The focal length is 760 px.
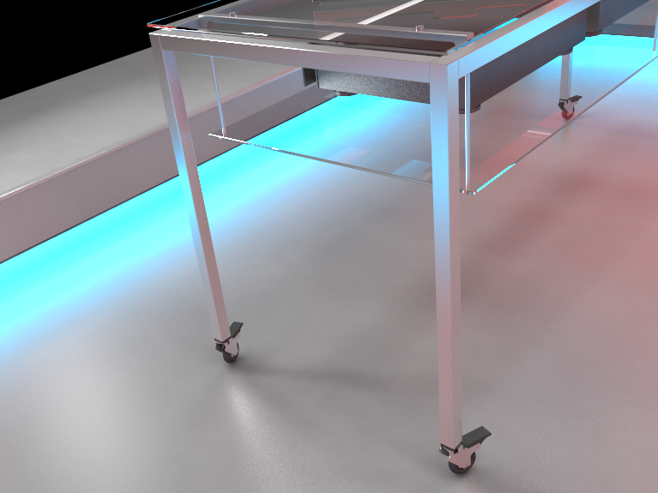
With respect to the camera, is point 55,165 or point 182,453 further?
point 55,165

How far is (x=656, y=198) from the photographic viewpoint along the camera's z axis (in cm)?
200

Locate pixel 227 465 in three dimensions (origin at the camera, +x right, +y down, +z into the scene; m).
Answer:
(-0.17, 0.38, 1.29)

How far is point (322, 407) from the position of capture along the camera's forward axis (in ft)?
4.60

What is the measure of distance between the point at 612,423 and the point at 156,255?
3.93 feet

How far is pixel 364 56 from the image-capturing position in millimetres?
960

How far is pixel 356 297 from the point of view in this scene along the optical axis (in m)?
1.72

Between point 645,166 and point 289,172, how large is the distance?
40.4 inches

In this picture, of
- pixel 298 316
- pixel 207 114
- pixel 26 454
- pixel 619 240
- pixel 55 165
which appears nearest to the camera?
pixel 26 454

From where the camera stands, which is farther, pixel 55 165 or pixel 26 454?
pixel 55 165

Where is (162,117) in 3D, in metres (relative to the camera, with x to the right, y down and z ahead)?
(-0.48, -0.37, 2.20)

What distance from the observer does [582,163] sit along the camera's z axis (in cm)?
223

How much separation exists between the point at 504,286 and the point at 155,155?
1.03m

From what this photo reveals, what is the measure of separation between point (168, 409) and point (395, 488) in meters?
0.48

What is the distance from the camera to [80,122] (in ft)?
7.38

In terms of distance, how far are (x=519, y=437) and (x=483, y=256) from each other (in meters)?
0.61

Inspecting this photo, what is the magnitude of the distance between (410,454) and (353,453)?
97 mm

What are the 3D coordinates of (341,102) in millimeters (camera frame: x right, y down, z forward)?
(23, -267, 1425)

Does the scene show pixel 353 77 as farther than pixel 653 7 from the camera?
No

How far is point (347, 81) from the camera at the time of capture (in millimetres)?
1411

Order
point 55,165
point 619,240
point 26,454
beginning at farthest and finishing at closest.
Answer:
1. point 55,165
2. point 619,240
3. point 26,454

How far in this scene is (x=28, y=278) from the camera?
1.96 meters

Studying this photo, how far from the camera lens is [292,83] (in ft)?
8.18
